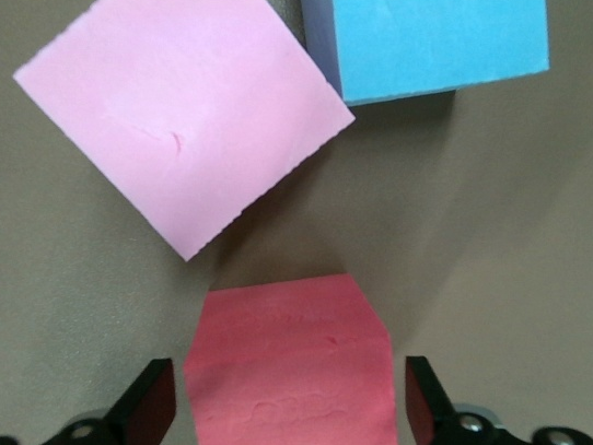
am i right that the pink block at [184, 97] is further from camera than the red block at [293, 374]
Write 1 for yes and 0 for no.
0
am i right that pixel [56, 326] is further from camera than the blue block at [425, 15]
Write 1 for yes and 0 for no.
1
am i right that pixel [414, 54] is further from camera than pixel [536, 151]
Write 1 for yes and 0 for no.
0
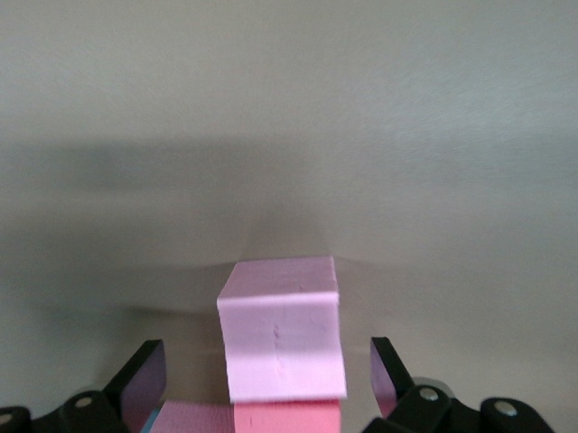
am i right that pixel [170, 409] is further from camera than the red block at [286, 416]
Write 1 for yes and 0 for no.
1
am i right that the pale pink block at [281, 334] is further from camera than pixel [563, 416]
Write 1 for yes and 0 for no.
0
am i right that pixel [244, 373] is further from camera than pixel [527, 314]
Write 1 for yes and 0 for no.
0
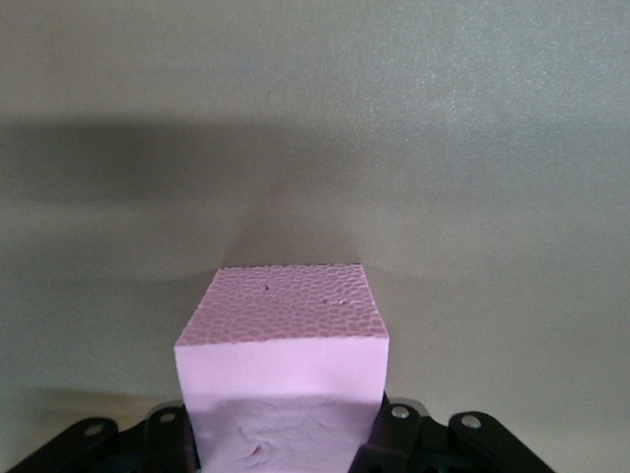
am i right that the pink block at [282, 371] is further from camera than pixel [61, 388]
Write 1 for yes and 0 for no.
0
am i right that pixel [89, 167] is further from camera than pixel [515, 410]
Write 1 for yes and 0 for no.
0
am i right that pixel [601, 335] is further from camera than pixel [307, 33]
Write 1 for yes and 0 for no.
1
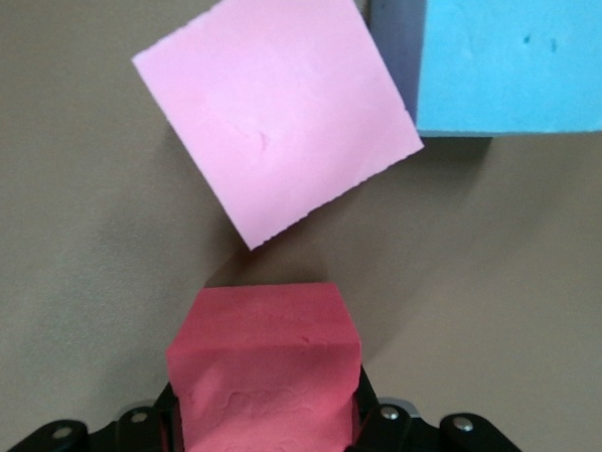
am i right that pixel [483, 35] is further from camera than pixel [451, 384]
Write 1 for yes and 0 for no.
0
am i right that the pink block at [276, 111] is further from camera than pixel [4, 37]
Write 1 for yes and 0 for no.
0
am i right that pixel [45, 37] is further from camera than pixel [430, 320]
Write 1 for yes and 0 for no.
0
